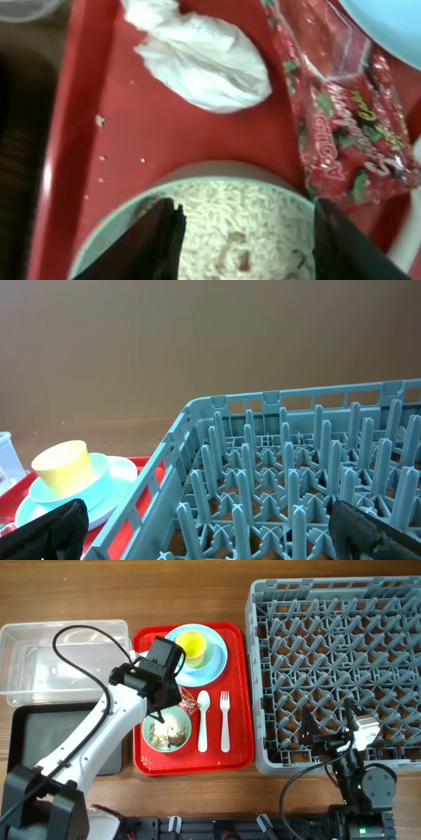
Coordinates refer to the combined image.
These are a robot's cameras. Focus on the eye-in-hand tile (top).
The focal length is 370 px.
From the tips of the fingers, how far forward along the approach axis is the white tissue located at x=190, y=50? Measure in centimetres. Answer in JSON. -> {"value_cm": 7.3}
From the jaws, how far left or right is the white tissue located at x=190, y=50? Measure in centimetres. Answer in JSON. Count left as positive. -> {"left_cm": 2.3}
